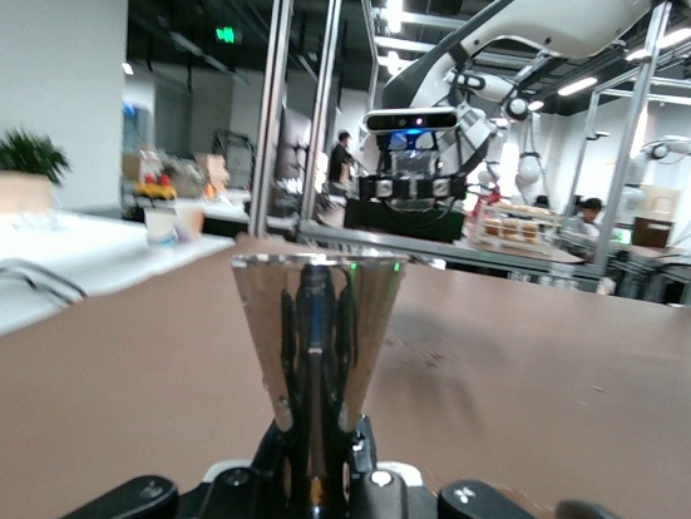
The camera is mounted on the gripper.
Please tell me the depth of the spot at pixel column 38, row 381 as seen from the camera. No need to be exact. -> Approximately 42 cm.
Which is nearer in depth, the spot at pixel column 489, row 415 or the spot at pixel column 640, row 337? -> Going with the spot at pixel column 489, row 415.
Does the camera see the spot at pixel column 348, row 300 at a greater distance than the spot at pixel column 60, row 401? Reply YES or NO. -> NO
I'd like the distance from the camera to the spot at pixel column 541, row 298. No need to be exact. -> I'd estimate 109 cm.
The spot at pixel column 348, row 300 is how far from the spot at pixel column 541, row 298? No need to be exact. -> It comes to 109 cm.
Tell me how far into the scene the spot at pixel column 443, row 60 sits, measured from the camera. No need to be exact. -> It's 66 cm away.
